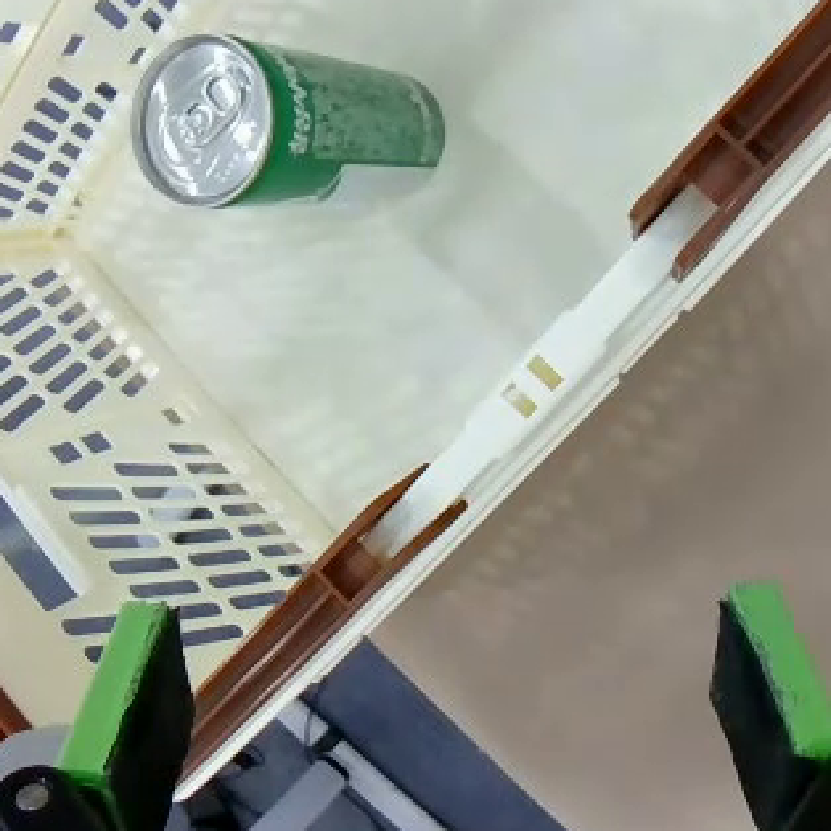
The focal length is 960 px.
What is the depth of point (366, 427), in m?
0.411
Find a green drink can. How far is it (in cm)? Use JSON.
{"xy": [239, 123], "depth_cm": 26.5}
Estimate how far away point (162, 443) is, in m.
0.393
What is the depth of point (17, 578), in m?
0.281
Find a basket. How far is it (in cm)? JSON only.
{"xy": [59, 395], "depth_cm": 36.8}
